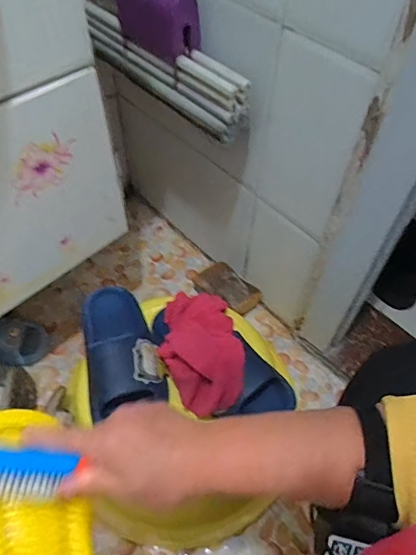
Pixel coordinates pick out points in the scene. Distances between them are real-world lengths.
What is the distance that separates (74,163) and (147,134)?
392 mm

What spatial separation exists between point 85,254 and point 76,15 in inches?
14.07

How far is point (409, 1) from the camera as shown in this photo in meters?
0.42

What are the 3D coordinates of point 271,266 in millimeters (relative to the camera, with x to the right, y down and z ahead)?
(128, -22, 887)

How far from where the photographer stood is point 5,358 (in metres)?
0.87

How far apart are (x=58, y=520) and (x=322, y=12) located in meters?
0.58

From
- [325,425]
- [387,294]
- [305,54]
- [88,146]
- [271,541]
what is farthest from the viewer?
[387,294]

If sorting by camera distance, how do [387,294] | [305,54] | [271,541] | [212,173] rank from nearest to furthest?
[305,54] < [271,541] < [212,173] < [387,294]

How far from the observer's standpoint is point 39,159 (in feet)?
1.84

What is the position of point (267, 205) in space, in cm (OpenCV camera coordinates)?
(10.7, -12.9, 78.6)

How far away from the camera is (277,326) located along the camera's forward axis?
969mm

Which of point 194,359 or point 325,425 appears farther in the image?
point 194,359

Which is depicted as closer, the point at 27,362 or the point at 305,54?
the point at 305,54

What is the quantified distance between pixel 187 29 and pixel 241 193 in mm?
297

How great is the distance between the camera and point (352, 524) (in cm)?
34.5

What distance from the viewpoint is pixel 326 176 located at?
2.048 feet

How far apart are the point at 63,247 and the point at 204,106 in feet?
1.01

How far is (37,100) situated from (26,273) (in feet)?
0.87

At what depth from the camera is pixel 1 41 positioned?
0.46m

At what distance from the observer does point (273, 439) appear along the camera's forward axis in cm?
34.5

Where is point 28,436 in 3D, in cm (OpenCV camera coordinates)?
(-15.1, 13.3, 36.9)

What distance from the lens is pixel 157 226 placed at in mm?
1117

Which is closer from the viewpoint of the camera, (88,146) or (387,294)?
(88,146)
